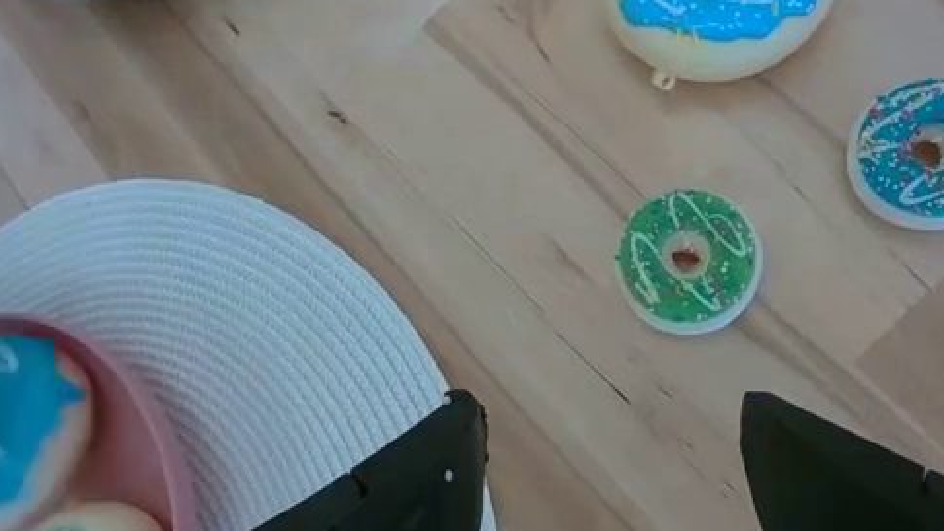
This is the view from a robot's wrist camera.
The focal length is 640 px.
the tiny green donut @ (689, 261) lateral side relative to the gripper - right
the tiny blue donut @ (931, 146) lateral displacement from the fingertips - right: 10.9cm
the larger blue donut @ (4, 368) left/right of gripper - left
remaining gripper advance to the tiny green donut @ (689, 261) - 11.0cm
jaw tips to the larger blue donut @ (4, 368) forward along the approach axis - 13.2cm
the tiny blue donut @ (931, 146) forward distance from tips along the gripper's pointing direction - 10.9cm
